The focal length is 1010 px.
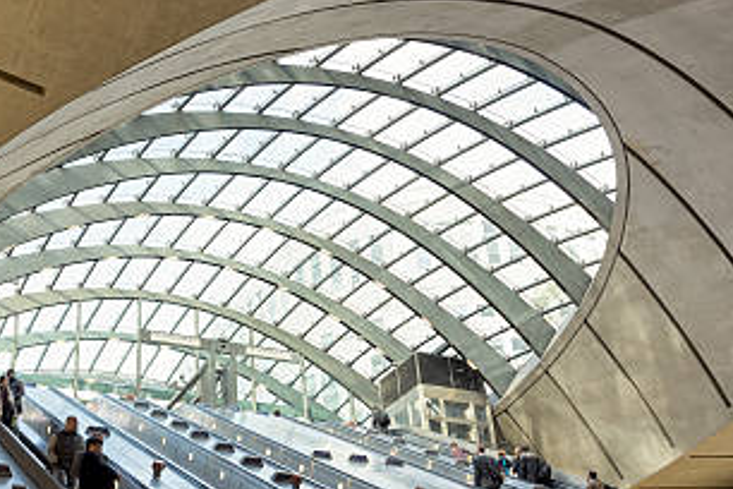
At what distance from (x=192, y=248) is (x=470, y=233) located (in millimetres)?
13047

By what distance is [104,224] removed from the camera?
38426mm

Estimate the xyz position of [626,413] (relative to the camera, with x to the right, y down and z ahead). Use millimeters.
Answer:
(5734, 3729, 22153)

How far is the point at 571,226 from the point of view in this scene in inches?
1182

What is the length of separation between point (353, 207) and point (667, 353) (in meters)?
18.5

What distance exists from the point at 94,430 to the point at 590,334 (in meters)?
10.9

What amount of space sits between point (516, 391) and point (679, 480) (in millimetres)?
5937

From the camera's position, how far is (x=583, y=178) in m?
28.0

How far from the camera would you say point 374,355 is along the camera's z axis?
43.7m

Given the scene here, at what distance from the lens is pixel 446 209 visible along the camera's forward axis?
1335 inches

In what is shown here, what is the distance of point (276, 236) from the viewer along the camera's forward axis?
133 feet

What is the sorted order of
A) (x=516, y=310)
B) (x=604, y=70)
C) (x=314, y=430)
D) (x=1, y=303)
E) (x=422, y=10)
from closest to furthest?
(x=422, y=10) < (x=604, y=70) < (x=314, y=430) < (x=516, y=310) < (x=1, y=303)

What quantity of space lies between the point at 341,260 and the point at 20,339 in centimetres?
1531

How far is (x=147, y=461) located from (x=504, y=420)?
14.6 metres

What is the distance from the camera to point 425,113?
3034cm

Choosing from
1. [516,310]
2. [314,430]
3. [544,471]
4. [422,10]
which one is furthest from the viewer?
[516,310]

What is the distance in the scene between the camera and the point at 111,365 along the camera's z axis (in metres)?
48.5

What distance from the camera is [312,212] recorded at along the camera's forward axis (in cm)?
3812

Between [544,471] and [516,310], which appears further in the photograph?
[516,310]

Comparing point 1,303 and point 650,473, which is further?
point 1,303

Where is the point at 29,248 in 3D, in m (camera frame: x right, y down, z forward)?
(-12.47, 0.15, 37.75)

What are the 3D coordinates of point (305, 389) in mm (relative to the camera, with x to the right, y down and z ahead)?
(-2779, 6625, 46015)

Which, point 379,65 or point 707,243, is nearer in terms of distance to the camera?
point 707,243
